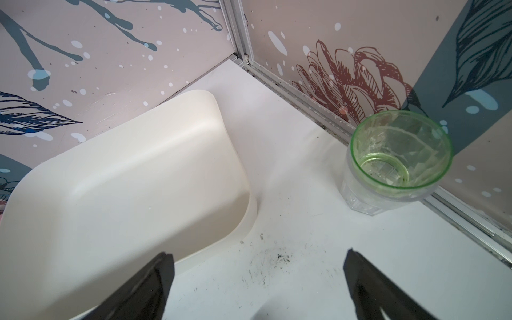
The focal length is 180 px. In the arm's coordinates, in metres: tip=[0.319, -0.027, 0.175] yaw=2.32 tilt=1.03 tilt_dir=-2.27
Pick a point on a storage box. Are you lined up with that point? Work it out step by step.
Storage box: pixel (124, 180)
Spot straight below the gripper: (282, 270)
Gap right in the picture ≈ -0.299 m
Gap up in the picture ≈ 0.142 m
Picture right, in the arm's axes = (cos(yaw), sin(yaw)) = (cos(2.32), sin(2.32)) = (-0.681, 0.732)
Picture up, in the arm's axes = (-sin(yaw), cos(yaw)) = (-0.732, -0.681)
Move = gap right × picture right + gap up × picture up = -0.299 × (-0.681, 0.732) + 0.142 × (-0.732, -0.681) = (0.100, -0.316) m
New position = tip + move = (0.319, -0.027) + (0.100, -0.316) = (0.419, -0.343) m
Length of the move = √(0.100² + (-0.316)²) = 0.331 m
Lined up (within 0.02 m)? 0.331 ≥ 0.02, so no
